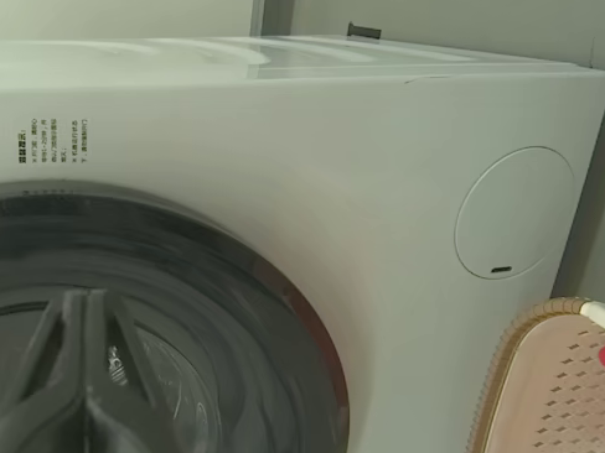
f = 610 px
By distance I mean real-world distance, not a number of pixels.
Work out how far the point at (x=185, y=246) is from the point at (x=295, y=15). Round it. ~0.76m.
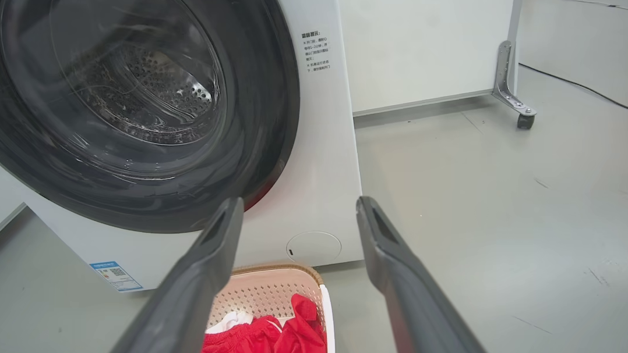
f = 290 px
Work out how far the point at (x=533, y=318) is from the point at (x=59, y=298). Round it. ~1.12m.
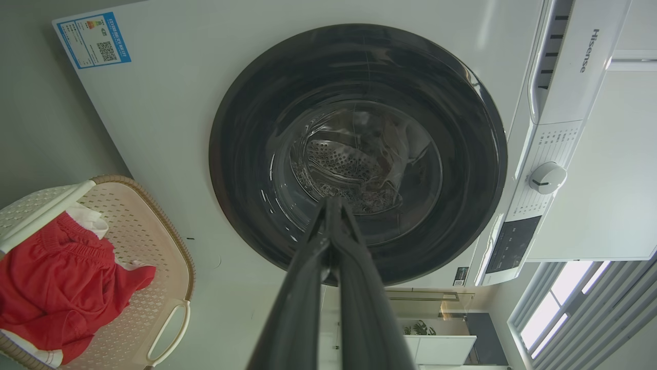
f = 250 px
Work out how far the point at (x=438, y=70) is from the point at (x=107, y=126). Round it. ~0.55m.
